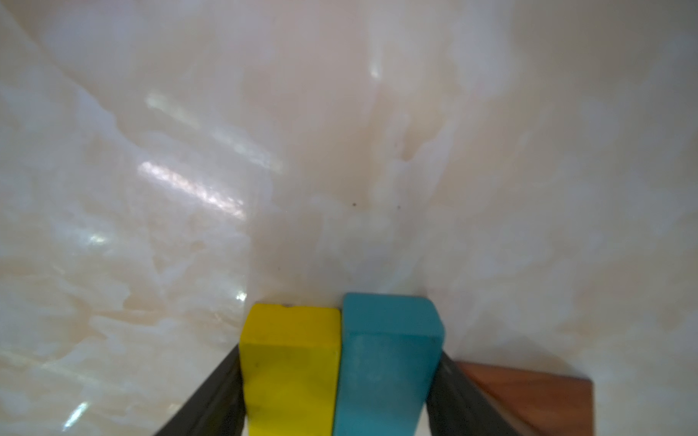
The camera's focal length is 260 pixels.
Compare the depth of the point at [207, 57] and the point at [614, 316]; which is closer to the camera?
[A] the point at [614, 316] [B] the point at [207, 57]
[B]

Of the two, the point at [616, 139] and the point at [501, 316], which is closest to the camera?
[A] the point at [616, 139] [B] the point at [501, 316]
[A]

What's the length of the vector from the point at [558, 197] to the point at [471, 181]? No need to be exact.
1 inch

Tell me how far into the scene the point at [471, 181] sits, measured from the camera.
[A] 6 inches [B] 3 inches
[B]

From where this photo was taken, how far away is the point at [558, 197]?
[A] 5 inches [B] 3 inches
[B]

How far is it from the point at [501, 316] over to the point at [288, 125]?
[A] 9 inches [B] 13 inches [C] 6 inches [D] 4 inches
[D]

